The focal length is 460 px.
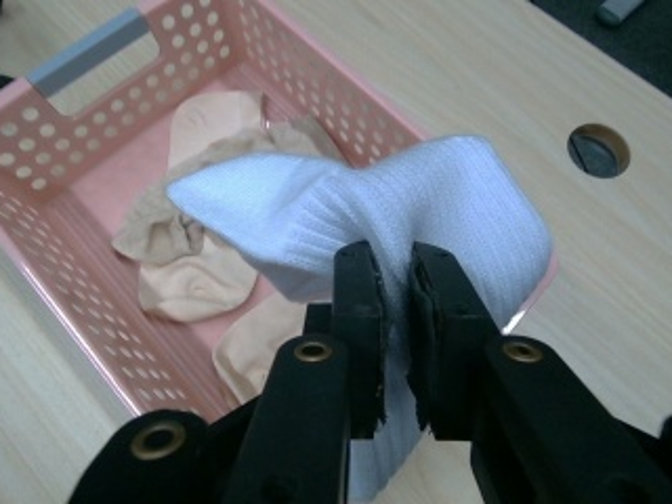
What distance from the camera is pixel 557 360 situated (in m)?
0.067

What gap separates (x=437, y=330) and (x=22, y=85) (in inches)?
11.90

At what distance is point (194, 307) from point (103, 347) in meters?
0.072

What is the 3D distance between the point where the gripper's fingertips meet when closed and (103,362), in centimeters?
17.0

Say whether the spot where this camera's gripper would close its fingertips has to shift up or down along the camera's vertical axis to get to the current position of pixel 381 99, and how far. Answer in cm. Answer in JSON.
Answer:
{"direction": "up", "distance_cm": 9.6}

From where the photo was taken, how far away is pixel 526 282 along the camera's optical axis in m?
0.158

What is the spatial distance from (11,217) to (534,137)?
361 mm

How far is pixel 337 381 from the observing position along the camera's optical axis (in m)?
0.064

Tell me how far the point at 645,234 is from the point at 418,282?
1.037 feet

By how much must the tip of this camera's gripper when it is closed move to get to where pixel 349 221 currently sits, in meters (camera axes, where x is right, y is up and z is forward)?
(-0.009, 0.015, 0.013)

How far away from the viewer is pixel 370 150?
0.313 meters

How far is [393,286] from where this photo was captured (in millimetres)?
101

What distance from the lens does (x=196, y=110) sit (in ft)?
1.163

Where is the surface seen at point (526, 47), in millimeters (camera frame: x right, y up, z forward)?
(162, 174, 381)

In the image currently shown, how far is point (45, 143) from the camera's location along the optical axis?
30.2 centimetres

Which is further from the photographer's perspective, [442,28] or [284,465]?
[442,28]

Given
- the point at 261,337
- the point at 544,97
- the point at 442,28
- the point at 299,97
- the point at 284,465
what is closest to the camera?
the point at 284,465

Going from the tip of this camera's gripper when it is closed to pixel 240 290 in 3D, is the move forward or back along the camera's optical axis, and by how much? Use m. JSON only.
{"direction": "forward", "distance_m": 0.193}

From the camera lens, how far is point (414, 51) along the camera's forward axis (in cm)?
38.1

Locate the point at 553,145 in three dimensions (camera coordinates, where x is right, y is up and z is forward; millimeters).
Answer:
(170, 83, 351)

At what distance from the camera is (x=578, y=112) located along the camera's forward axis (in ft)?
1.182

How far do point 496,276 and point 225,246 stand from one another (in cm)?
21.2

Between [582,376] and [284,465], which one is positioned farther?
[582,376]

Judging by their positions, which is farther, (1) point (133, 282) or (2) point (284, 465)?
(1) point (133, 282)

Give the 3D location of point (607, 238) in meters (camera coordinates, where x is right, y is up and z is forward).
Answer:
(0.199, 0.010, 0.326)

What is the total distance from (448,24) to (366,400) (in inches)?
15.46

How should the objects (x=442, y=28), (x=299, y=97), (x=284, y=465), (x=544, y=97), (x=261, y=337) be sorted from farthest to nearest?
(x=442, y=28), (x=544, y=97), (x=299, y=97), (x=261, y=337), (x=284, y=465)
